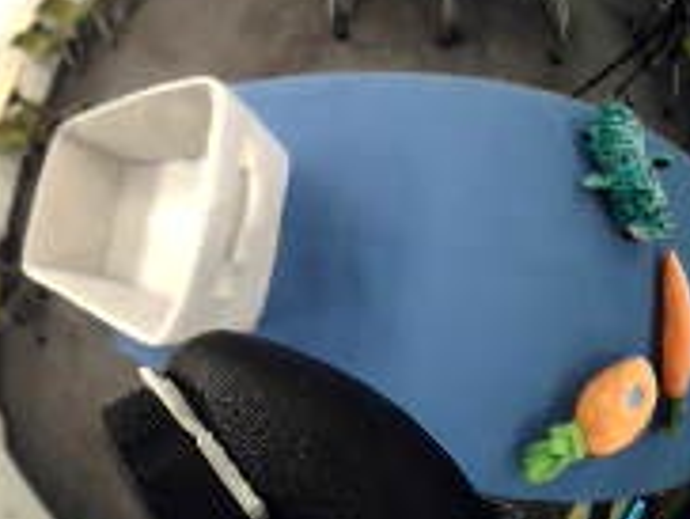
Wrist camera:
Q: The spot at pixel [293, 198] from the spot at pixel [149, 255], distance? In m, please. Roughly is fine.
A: 0.23 meters
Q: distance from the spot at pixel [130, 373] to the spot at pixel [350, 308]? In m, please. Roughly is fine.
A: 1.36 meters
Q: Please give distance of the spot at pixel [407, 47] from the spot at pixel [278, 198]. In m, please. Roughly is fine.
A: 1.20 meters
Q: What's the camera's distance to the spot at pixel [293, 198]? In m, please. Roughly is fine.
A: 0.35 meters
